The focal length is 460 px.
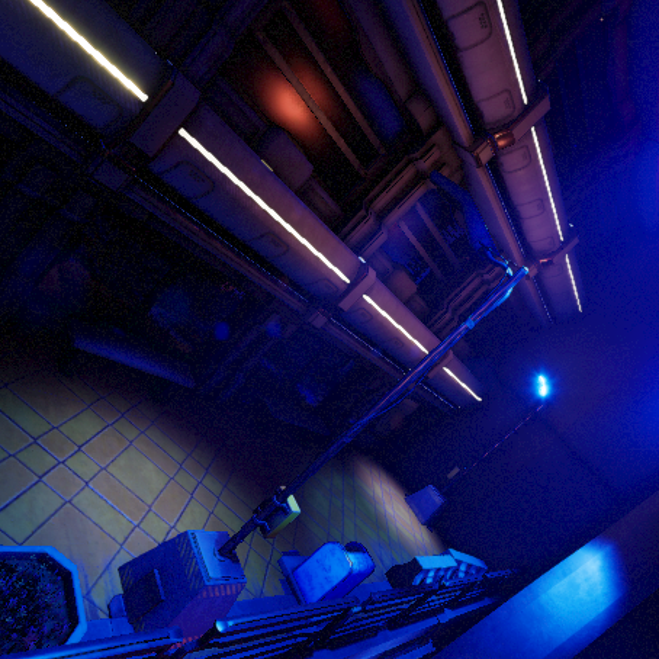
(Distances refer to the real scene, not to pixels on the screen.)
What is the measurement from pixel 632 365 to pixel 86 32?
16.6 metres

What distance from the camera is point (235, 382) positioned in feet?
35.3

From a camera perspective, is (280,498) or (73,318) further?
(73,318)

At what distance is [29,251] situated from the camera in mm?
6940

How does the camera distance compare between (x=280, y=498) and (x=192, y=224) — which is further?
(x=192, y=224)

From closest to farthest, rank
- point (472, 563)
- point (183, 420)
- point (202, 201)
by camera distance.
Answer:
point (202, 201), point (183, 420), point (472, 563)

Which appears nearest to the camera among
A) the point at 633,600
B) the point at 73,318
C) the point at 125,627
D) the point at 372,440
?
the point at 125,627

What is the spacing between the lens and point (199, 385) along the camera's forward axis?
10.4 metres

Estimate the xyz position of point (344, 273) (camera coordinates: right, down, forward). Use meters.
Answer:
(0.30, -1.10, 9.31)

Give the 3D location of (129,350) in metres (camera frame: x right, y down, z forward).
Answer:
(-3.51, 0.38, 8.19)

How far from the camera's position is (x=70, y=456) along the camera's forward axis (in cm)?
641

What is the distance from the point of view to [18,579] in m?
3.89

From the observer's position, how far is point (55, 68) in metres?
5.13

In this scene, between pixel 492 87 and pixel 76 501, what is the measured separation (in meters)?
9.21

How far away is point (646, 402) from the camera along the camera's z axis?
591 inches

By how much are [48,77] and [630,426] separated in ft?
57.2

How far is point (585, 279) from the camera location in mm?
16612

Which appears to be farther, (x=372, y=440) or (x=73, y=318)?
(x=372, y=440)

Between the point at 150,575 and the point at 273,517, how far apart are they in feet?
5.12

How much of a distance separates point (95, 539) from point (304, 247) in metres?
5.43

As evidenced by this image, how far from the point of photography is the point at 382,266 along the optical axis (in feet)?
37.2

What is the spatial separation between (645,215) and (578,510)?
401 inches

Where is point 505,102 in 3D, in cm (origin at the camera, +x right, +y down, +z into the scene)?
(322, -413, 857)
